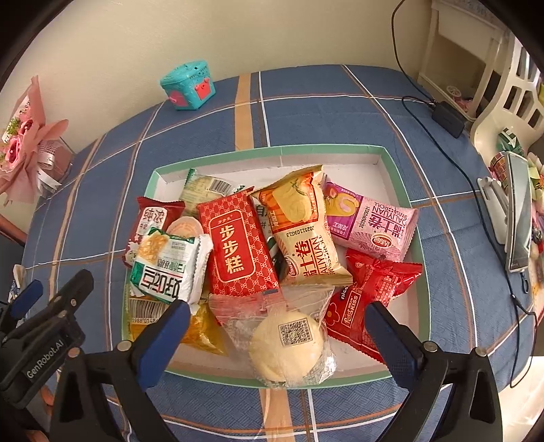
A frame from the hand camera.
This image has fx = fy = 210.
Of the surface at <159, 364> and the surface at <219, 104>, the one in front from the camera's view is the surface at <159, 364>.
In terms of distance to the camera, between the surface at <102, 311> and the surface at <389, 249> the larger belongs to the surface at <102, 311>.
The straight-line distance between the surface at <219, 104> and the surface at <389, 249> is 36 centimetres.
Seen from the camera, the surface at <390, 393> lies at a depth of 12 centimetres.
